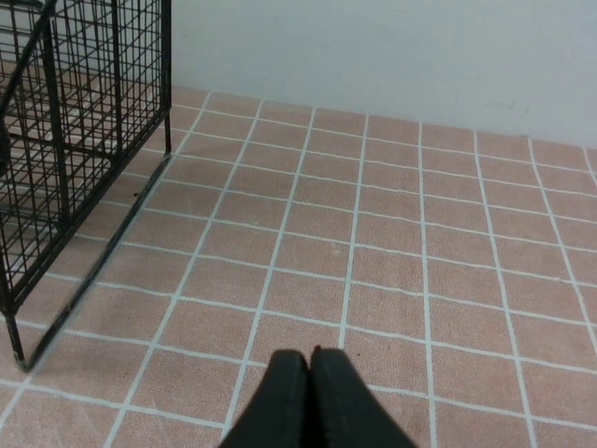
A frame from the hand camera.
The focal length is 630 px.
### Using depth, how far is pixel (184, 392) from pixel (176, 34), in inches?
roughly 14.8 in

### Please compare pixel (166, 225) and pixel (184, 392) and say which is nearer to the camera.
pixel (184, 392)

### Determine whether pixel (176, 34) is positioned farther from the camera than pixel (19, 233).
yes

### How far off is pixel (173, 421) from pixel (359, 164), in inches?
roughly 11.5 in

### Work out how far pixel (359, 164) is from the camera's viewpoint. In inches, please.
roughly 20.8 in

